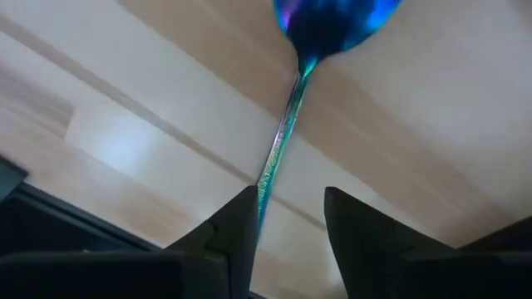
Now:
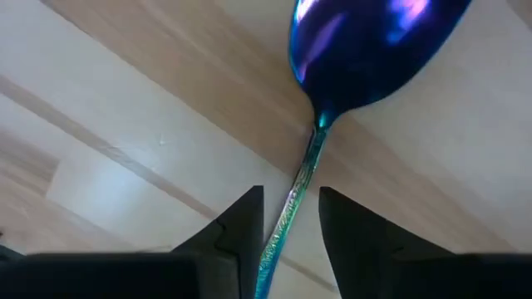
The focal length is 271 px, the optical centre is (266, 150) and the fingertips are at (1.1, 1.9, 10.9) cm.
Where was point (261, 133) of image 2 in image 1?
[251, 79]
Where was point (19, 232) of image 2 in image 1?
[43, 173]
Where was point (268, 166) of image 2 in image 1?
[257, 109]
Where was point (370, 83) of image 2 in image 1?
[345, 30]
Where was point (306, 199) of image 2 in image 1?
[292, 140]
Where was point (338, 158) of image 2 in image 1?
[320, 101]
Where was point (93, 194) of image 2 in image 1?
[111, 141]
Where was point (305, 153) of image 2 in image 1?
[289, 97]
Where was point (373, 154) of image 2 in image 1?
[351, 97]
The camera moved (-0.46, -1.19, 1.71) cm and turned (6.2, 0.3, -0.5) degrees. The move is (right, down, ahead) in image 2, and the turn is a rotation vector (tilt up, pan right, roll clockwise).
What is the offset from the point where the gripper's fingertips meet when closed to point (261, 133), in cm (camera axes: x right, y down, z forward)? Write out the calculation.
Same point in image 1: (251, 79)
Lens distortion: small
Without the rotation = (251, 79) rotated by (-6.2, -0.3, 0.5) degrees = (250, 109)
Parallax in y = 109 - 133 = -24 px
Pixels from centre = 109 - 150 = -41 px
Depth = (focal length * move down - pixels from centre * move ahead) / parallax = (271 * (-1.19) - (-41) * 1.71) / (-24) = (-322.49 - (-70.11)) / (-24) = -252.38 / (-24) = 10.5 cm
Right of the camera = (x - centre x) * depth / focal length = (261 - 266) * 10.5 / 271 = -0.2 cm
Down from the camera = (y - centre y) * depth / focal length = (133 - 150) * 10.5 / 271 = -0.7 cm
From the fingertips = (right, down, depth) - fingertips = (-0.2, -0.7, 10.5) - (1.1, 1.9, 10.9) = (-1.3, -2.6, -0.4) cm
Between the fingers? no
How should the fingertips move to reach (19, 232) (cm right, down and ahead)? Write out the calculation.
Same point in image 1: (43, 173)
Lens distortion: small
Without the rotation = (43, 173) rotated by (-6.2, -0.3, 0.5) degrees = (37, 201)
Parallax in y = 201 - 232 = -31 px
Pixels from centre = 201 - 150 = 51 px
Depth = (focal length * move down - pixels from centre * move ahead) / parallax = (271 * (-1.19) - 51 * 1.71) / (-31) = (-322.49 - 87.21) / (-31) = -409.7 / (-31) = 13.2 cm
Right of the camera ~ -12.2 cm
Down from the camera ~ 4.0 cm
From the fingertips = (right, down, depth) - fingertips = (-12.2, 4.0, 13.2) - (1.1, 1.9, 10.9) = (-13.3, 2.1, 2.3) cm
Between the fingers? no
